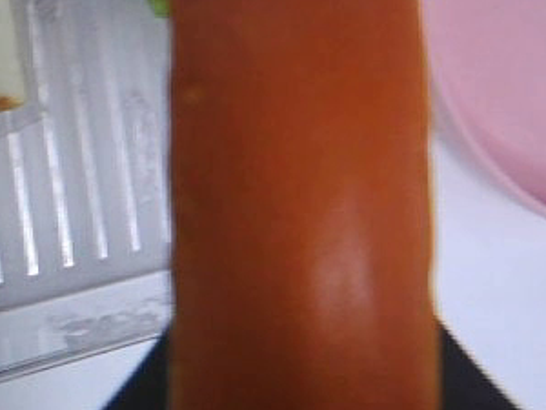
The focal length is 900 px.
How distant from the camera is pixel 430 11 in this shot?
0.335 m

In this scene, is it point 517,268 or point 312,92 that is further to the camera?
point 517,268

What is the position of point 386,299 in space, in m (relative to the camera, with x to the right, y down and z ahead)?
(0.009, 0.007, 0.068)

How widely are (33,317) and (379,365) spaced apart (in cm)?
24.3

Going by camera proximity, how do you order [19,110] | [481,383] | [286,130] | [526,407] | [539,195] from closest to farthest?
[286,130], [481,383], [19,110], [539,195], [526,407]

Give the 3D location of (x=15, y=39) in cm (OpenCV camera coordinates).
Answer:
(-8.0, -5.2, 27.9)

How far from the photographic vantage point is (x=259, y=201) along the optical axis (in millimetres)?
65

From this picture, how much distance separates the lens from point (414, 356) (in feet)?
0.233

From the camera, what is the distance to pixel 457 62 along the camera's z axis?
34.2cm

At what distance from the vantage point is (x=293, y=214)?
65 millimetres

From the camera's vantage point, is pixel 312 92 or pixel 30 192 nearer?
pixel 312 92

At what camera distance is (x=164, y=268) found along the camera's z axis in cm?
31.1

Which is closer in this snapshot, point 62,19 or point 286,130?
point 286,130

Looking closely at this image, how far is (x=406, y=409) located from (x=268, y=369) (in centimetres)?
1.2

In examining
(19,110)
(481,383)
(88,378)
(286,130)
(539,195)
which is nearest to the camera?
(286,130)

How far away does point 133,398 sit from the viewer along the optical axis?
91mm

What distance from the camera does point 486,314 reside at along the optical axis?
37.0cm

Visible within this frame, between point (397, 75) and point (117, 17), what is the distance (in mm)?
238

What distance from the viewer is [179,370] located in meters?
0.070

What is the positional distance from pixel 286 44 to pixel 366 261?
0.67 inches

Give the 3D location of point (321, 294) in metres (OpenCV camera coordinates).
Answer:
(0.003, 0.006, 0.065)

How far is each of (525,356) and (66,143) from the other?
0.210m
